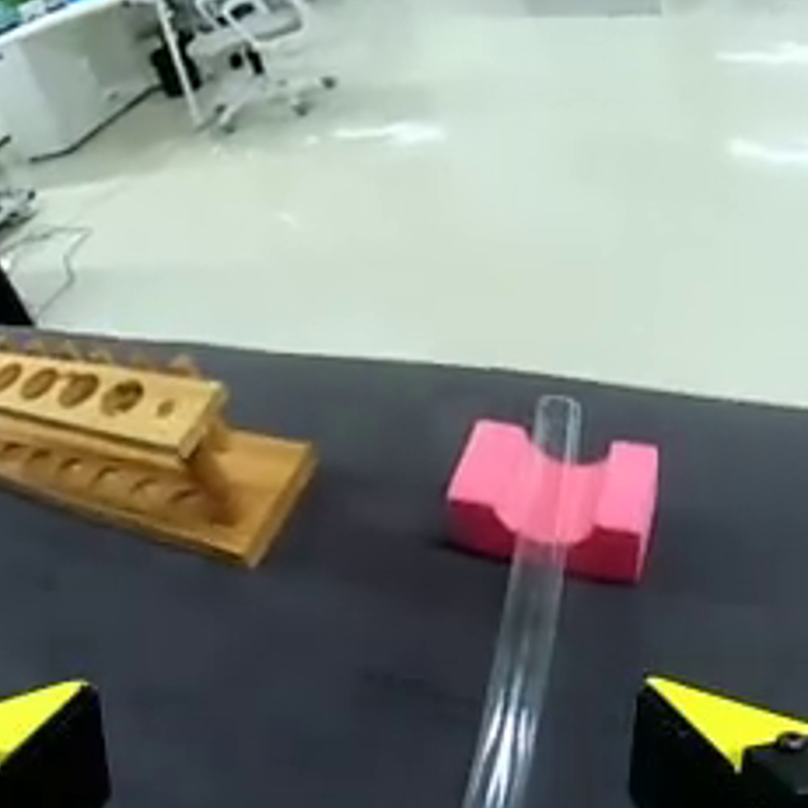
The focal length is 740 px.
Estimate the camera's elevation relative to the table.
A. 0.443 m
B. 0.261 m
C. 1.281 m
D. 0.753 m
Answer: B.
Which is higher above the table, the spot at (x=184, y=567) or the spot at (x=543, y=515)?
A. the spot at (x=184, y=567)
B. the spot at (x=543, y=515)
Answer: B.
